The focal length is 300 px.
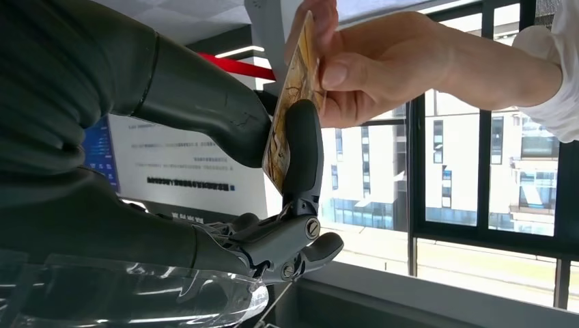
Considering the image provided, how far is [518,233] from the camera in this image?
117.89 inches

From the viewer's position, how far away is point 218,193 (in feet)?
11.59

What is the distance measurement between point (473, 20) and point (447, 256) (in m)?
2.55

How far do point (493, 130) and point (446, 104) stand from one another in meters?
0.53

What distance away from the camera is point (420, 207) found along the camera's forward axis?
3.44 meters

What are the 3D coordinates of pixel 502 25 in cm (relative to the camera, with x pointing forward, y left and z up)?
(260.9, -192.0, 127.6)

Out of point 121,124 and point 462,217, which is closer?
point 462,217

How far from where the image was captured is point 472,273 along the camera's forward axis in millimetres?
3351

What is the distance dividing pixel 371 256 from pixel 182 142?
113.17 inches

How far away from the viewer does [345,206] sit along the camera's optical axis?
4011mm

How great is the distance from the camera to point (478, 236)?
3.17m

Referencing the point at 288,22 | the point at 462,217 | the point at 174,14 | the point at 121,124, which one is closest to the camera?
the point at 288,22

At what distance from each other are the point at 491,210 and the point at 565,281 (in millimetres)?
913

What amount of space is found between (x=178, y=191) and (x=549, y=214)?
413.6 centimetres

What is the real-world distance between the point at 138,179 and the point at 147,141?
0.62m

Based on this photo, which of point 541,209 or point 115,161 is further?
point 115,161

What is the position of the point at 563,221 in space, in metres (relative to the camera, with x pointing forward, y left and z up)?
(2.764, -2.609, -0.512)

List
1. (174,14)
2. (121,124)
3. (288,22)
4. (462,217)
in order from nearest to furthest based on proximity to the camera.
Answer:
(288,22), (174,14), (462,217), (121,124)

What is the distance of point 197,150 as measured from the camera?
3.60m

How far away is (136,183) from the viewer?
4.28m

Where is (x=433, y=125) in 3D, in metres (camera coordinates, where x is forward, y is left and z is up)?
(3.279, -1.618, 0.475)

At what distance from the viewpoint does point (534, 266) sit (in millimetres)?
3047
